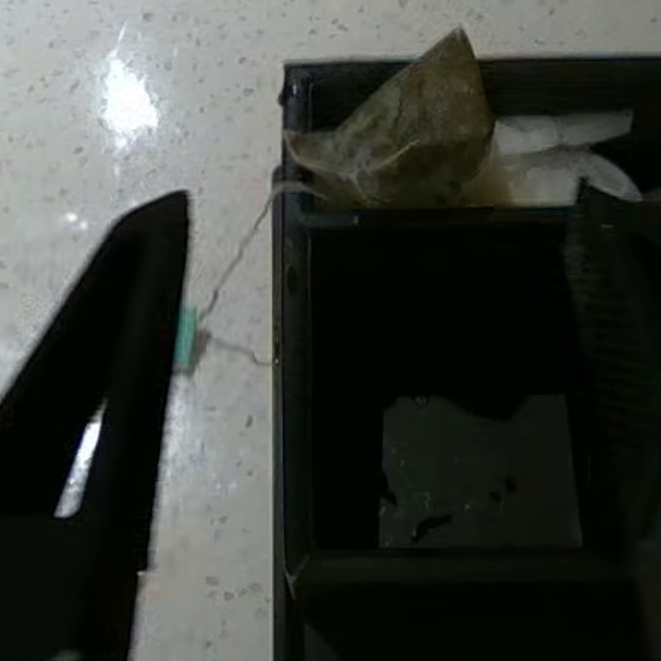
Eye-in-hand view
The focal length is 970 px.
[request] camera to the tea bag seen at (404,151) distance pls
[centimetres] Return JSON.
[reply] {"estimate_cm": 21.0}
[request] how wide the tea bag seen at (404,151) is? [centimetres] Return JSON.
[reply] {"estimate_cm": 4.2}
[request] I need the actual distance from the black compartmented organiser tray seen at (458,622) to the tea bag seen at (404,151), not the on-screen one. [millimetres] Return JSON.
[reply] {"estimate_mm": 112}
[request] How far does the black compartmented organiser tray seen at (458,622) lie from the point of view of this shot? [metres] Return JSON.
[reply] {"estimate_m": 0.229}
